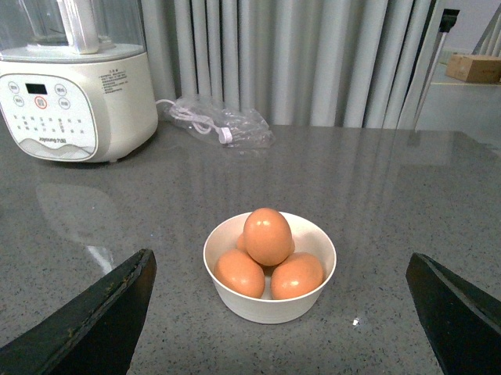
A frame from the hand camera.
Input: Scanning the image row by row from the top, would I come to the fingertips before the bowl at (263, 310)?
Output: Yes.
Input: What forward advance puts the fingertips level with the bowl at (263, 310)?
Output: 9.2 centimeters.
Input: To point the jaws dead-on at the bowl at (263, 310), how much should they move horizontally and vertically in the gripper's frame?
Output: 0.2 centimeters right; 13.8 centimeters down.
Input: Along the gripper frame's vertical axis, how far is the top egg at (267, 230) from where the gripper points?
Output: 8.9 centimeters down.
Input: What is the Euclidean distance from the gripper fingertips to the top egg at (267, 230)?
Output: 16.1 centimeters.
